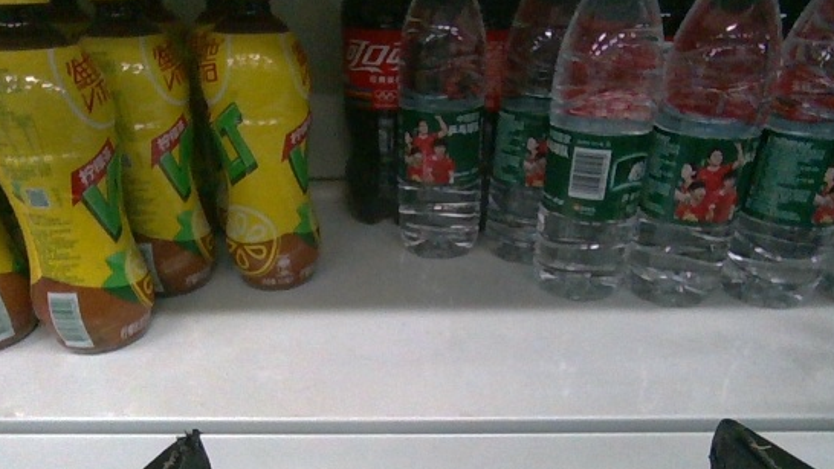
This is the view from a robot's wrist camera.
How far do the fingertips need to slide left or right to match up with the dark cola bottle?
Left by 0.028 m
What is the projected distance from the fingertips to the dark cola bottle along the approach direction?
0.433 m
